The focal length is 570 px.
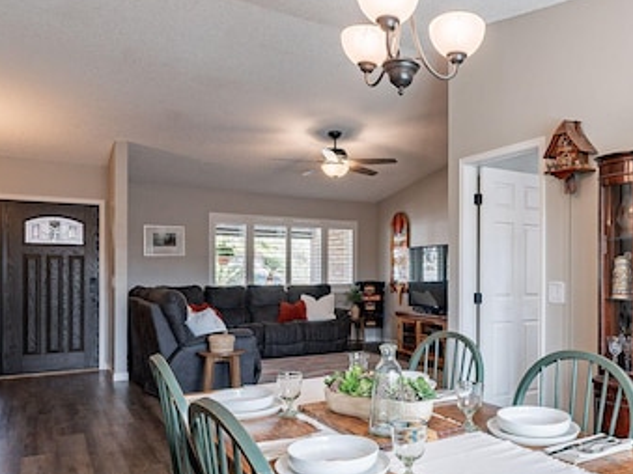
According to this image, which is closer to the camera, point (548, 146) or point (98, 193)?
point (548, 146)

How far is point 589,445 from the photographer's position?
1508 millimetres

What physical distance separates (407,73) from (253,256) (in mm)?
7494

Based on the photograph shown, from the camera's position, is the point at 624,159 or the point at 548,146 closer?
the point at 624,159

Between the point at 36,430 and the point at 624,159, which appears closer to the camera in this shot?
the point at 624,159

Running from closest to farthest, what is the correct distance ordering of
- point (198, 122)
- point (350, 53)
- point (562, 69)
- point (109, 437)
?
point (350, 53), point (562, 69), point (109, 437), point (198, 122)

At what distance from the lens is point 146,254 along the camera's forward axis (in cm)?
878

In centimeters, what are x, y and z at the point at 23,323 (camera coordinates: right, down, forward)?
(-331, 104, 740)

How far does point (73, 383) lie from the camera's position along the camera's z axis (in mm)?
6794

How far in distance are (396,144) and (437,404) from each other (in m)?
5.51

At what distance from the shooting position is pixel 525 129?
3.52 m

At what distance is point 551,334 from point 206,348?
3434 millimetres

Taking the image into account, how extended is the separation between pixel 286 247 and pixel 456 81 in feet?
18.9

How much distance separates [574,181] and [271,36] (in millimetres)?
2715

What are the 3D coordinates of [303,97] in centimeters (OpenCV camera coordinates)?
(-8, -135, 581)

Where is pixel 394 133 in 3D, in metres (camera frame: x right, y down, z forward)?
(0.97, -1.23, 6.85)

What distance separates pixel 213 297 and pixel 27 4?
196 inches

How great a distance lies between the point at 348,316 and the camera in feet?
29.6

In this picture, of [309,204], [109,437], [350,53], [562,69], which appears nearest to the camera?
[350,53]

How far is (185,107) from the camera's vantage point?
6131mm

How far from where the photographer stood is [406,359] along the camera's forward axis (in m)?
8.27

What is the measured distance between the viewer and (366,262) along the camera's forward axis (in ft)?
33.1

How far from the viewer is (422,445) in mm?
1336
